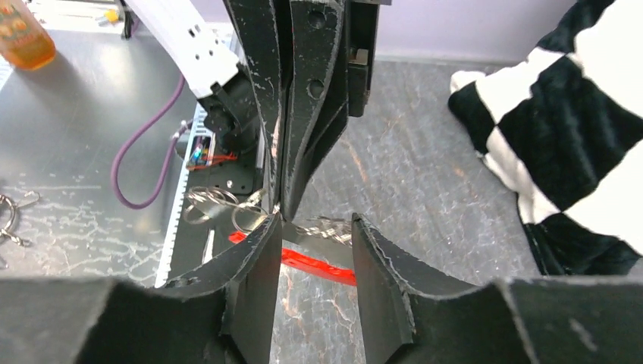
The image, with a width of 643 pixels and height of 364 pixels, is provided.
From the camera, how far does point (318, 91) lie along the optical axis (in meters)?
0.160

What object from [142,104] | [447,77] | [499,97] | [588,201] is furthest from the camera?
[447,77]

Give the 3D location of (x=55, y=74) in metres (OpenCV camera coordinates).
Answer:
(-0.482, -0.198, 0.592)

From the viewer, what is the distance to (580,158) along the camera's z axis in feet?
1.395

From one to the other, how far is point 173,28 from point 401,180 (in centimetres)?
39.1

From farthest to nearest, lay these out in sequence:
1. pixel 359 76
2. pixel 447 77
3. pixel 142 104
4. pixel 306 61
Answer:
pixel 447 77, pixel 142 104, pixel 359 76, pixel 306 61

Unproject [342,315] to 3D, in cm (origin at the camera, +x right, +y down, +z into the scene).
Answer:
(3.0, 17.9, 44.0)

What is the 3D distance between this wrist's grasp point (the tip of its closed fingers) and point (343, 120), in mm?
84

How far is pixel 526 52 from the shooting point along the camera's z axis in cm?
76.0

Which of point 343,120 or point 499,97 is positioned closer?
point 343,120

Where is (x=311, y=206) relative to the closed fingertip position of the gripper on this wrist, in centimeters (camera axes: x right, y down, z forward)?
(-1.2, 2.0, 36.2)

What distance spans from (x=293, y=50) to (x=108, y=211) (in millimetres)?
453

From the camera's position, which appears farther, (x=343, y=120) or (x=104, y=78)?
(x=104, y=78)

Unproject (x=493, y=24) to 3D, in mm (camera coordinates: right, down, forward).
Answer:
(373, -342, 700)

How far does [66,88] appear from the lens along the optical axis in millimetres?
579

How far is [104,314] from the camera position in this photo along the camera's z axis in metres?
0.032

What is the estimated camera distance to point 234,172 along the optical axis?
0.519 meters

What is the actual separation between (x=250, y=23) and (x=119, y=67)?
602 mm

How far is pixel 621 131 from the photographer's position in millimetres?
405

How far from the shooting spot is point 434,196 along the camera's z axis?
0.538 meters

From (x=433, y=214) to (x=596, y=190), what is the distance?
209 millimetres

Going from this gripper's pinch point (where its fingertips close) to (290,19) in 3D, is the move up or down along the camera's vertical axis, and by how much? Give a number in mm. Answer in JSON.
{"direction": "up", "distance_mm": 91}

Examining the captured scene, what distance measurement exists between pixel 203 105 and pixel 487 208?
0.467m

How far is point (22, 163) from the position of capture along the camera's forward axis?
50.4 cm

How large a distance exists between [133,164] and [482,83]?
592mm

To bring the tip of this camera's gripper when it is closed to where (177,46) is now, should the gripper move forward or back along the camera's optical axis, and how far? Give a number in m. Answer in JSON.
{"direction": "forward", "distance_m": 0.235}

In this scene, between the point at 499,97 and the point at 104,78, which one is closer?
the point at 499,97
